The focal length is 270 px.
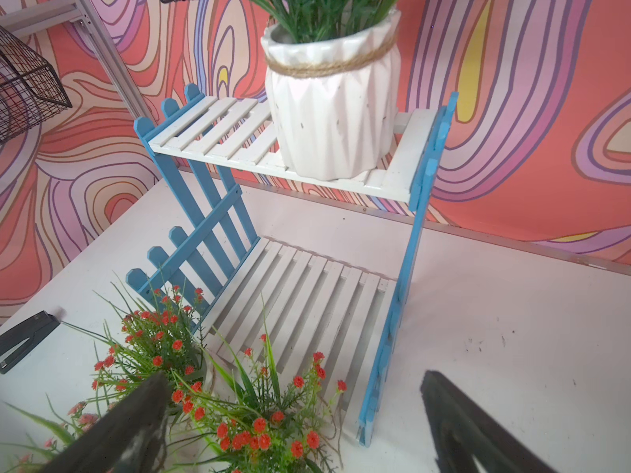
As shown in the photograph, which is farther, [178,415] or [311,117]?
[178,415]

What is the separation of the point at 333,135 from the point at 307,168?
33mm

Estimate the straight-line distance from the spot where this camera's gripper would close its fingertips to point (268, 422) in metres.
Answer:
0.160

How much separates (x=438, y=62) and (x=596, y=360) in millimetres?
418

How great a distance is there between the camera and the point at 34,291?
560 mm

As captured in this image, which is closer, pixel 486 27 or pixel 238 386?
pixel 238 386

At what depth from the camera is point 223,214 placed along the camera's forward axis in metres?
0.421

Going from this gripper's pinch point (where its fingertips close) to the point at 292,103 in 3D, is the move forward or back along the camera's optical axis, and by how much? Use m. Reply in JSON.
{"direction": "forward", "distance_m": 0.070}

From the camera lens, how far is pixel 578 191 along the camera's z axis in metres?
0.412

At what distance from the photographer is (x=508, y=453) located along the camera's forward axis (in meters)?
0.066

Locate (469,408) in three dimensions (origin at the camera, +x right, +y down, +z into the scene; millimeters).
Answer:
(44, 47, 80)

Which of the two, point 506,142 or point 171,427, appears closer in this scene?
point 171,427

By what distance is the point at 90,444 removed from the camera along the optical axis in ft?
0.188

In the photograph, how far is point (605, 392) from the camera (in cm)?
34.2

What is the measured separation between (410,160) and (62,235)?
77.9cm

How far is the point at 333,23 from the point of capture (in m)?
0.149

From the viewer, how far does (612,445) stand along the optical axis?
311mm

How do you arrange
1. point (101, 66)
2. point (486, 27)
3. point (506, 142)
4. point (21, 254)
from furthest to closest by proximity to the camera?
point (101, 66)
point (21, 254)
point (506, 142)
point (486, 27)

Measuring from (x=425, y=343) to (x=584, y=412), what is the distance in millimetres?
175

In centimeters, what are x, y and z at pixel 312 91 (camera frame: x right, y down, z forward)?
(-0.2, -7.9, 15.6)

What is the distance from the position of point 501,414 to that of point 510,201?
302mm

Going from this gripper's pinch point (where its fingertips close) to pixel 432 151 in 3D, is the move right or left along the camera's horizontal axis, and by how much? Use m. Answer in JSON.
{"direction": "right", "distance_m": 0.081}

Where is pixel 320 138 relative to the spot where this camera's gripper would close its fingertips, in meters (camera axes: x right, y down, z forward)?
(0.008, -0.110, 0.079)

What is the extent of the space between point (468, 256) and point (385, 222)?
0.154m

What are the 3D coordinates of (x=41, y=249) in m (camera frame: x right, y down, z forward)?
(-0.618, 0.028, 0.558)

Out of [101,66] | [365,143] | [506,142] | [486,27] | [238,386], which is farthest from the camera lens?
[101,66]

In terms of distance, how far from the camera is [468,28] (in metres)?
0.341
